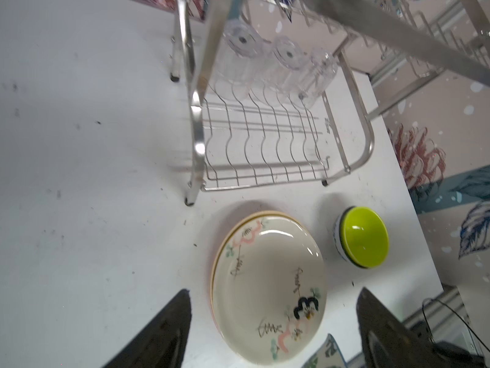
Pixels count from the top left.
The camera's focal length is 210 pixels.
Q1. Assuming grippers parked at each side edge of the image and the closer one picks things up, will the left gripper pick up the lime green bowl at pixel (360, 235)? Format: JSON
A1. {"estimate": "no"}

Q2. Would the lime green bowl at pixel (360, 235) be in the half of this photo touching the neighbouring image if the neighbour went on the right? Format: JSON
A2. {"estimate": "yes"}

